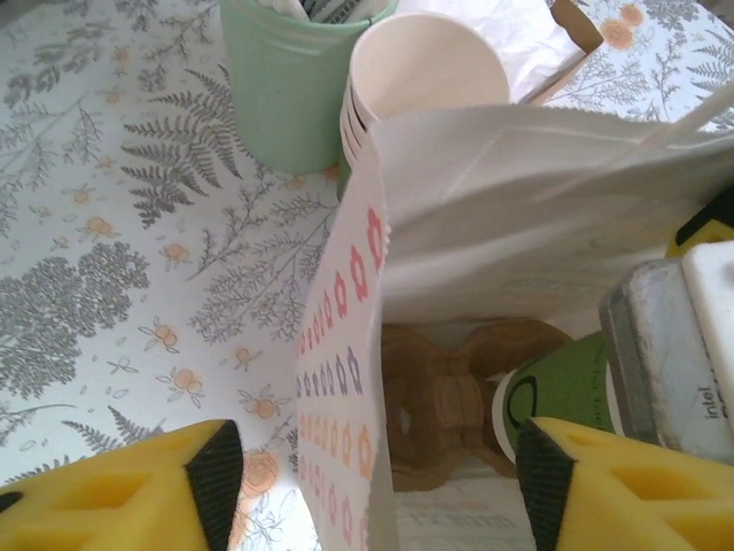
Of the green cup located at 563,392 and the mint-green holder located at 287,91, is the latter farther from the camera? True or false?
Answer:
True
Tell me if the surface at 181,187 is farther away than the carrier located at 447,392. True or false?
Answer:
True
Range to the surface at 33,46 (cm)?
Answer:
35.8
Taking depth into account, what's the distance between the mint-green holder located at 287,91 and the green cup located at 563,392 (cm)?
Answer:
22.9
